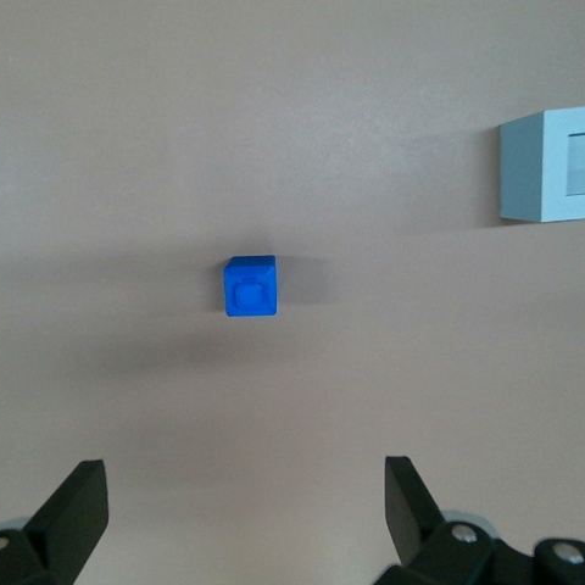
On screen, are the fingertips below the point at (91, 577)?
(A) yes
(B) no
B

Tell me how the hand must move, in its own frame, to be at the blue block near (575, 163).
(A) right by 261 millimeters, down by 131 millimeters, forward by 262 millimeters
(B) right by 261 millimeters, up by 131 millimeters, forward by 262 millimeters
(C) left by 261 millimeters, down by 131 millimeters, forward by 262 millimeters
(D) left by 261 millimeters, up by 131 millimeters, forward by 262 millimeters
B

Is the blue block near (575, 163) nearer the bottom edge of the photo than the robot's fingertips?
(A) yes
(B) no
B

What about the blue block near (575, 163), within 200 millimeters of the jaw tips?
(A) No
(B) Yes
A

